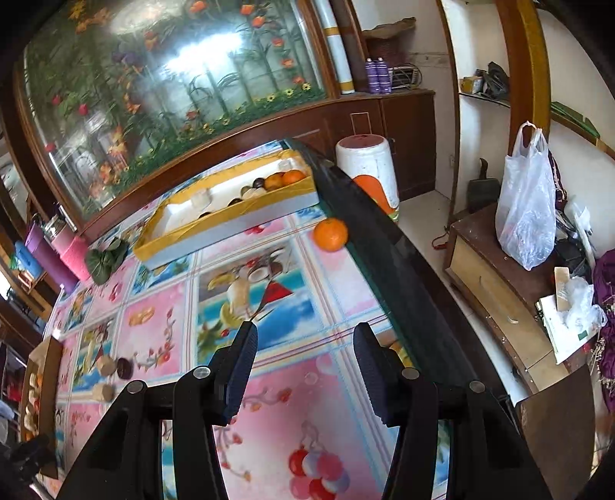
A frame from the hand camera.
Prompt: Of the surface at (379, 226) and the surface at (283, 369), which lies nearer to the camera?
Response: the surface at (283, 369)

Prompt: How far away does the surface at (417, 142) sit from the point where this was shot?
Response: 1.179 m

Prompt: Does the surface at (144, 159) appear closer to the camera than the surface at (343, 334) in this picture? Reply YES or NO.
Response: NO

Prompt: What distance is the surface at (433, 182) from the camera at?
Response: 1.395 m

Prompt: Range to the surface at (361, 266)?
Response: 0.224 m

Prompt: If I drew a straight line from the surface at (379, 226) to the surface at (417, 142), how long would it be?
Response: 1.316 m

